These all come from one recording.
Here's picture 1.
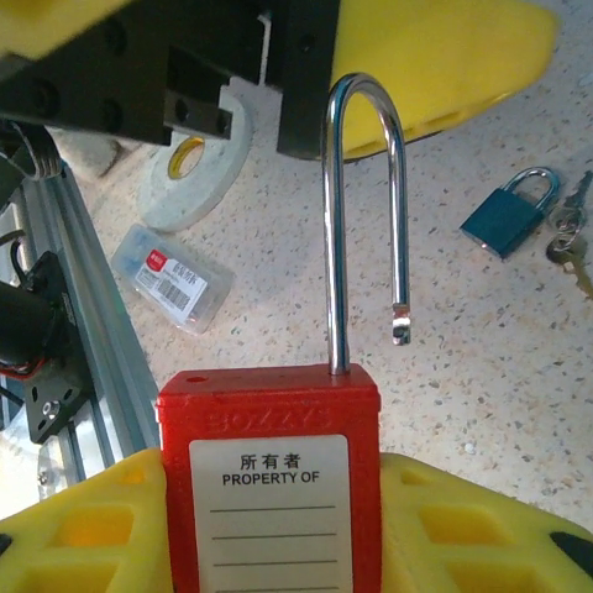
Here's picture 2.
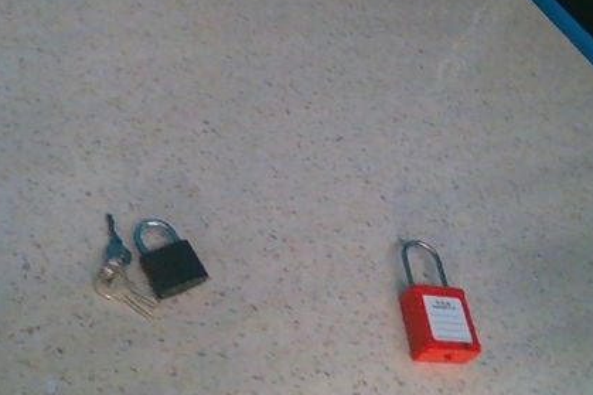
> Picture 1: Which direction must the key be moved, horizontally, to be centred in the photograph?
left
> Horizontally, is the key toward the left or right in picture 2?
left
